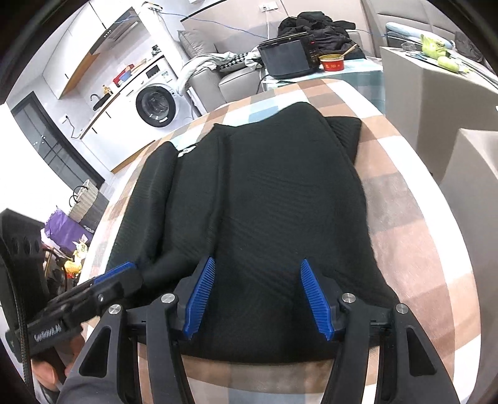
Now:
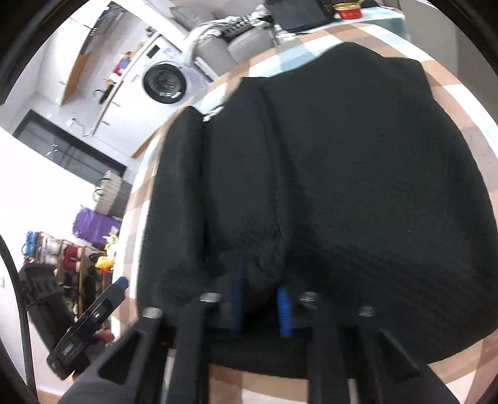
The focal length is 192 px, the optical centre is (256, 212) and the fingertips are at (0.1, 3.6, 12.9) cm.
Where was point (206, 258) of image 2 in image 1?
[156, 261]
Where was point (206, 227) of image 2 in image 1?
[161, 239]
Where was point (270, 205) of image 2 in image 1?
[204, 229]
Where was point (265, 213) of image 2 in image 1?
[200, 233]
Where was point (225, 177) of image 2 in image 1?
[184, 205]
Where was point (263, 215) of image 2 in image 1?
[199, 235]
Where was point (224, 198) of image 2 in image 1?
[180, 219]
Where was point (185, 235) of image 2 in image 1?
[146, 244]
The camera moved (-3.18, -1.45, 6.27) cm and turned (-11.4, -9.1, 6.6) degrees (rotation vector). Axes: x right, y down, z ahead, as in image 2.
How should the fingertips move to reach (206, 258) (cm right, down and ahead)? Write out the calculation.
In image 1: (156, 261)
Lens distortion: too large to triangulate
Depth ≈ 15.4 cm
Right of the camera ≈ -4.2 cm
Down from the camera ≈ 3.8 cm
From the fingertips = (right, down, depth) − fingertips = (-4.2, 3.8, 15.4) − (0.1, 3.6, 12.9) = (-4.3, 0.2, 2.5) cm
Would the fingertips close on that exact spot? no
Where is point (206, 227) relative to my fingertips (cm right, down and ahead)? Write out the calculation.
In image 1: (161, 239)
Lens distortion: too large to triangulate
Depth ≈ 17.1 cm
Right of the camera ≈ -4.6 cm
Down from the camera ≈ 1.3 cm
From the fingertips = (right, down, depth) − fingertips = (-4.6, 1.3, 17.1) − (0.1, 3.6, 12.9) = (-4.7, -2.3, 4.2) cm
Would the fingertips close on that exact spot? no
